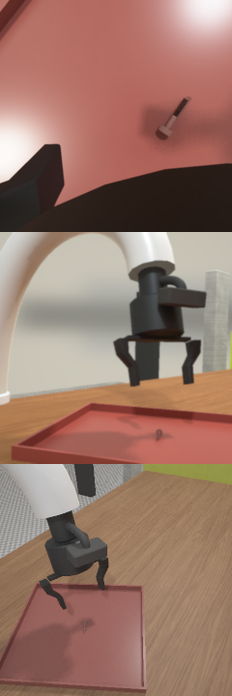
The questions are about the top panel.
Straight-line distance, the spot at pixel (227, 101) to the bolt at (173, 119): 4.3 cm.
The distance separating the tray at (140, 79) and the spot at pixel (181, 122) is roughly 4.2 cm.
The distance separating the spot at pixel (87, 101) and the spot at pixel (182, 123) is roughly 6.9 cm.
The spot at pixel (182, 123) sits 18.7 cm from the camera.
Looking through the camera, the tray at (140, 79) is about 18.8 cm away.
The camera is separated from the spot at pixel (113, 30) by 18.8 cm.
